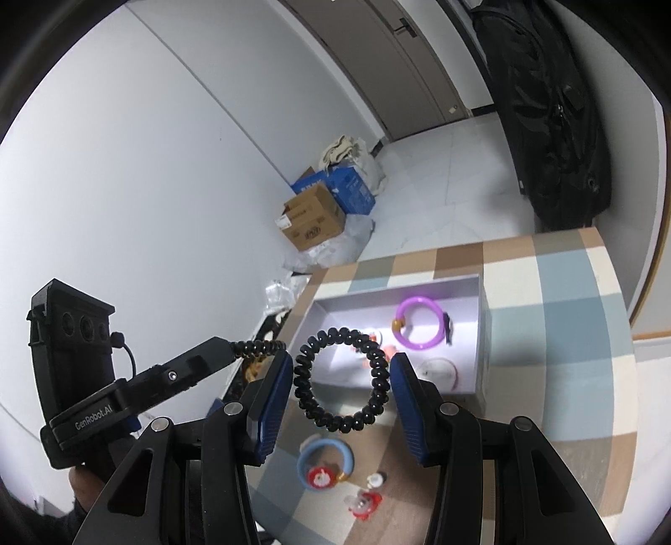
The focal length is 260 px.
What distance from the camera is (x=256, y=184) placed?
3.849 ft

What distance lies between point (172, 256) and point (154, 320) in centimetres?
26.1

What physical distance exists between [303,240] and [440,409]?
1.208 metres

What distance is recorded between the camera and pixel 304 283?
45.85 inches

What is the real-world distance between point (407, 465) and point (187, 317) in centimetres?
99.3

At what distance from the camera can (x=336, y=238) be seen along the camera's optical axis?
1176 mm

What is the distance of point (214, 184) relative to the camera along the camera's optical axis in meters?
0.999

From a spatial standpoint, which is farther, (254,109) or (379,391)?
(254,109)

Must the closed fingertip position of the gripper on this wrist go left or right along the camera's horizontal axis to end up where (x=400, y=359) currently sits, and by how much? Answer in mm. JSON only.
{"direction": "right", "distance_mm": 24}

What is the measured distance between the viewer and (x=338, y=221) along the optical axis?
1164 mm

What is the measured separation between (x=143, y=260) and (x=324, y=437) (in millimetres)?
945

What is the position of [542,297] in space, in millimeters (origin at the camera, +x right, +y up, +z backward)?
(187, -5, -190)

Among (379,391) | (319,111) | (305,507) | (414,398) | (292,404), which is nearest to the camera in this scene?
(414,398)

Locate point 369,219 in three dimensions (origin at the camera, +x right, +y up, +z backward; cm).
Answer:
(13.3, 36.1, -125.7)

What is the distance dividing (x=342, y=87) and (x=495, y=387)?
2.585 m

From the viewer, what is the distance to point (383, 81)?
67.65 inches

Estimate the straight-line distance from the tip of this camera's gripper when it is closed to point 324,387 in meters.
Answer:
0.093

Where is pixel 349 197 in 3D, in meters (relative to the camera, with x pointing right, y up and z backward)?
(0.036, 0.495, -1.303)

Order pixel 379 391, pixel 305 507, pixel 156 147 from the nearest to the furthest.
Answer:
pixel 379 391 < pixel 305 507 < pixel 156 147

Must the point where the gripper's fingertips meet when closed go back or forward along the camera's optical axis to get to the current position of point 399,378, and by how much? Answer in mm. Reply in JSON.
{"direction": "back", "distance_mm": 30}

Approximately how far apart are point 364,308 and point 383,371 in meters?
0.151

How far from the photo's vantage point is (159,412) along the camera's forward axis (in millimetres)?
743

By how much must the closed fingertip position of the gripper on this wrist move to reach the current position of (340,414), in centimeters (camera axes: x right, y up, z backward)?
(-0.3, -8.7, -11.1)

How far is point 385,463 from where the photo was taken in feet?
0.594

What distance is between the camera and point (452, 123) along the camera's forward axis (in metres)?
1.807

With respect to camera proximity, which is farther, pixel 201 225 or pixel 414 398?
pixel 201 225

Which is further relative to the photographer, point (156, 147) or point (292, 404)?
point (156, 147)
